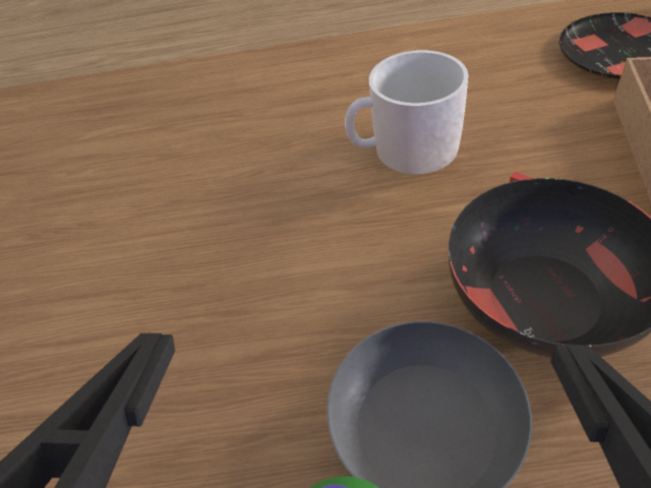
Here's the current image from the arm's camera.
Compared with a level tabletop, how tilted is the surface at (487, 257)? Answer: 38 degrees
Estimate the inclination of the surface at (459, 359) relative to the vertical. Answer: 39 degrees
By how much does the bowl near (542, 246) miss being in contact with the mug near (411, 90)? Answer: 9.9 cm
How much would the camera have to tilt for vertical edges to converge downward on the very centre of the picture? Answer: 41 degrees
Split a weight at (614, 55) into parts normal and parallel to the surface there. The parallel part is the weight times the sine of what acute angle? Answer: 0 degrees
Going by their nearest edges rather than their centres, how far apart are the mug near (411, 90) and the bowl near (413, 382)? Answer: 21.2 cm
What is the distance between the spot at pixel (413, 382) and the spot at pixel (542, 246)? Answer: 18.3 cm
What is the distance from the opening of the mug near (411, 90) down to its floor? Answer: 8.9 cm
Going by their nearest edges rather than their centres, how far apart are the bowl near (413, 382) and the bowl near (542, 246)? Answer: 0.9 cm
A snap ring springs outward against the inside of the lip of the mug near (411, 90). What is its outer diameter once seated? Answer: 9.1 cm
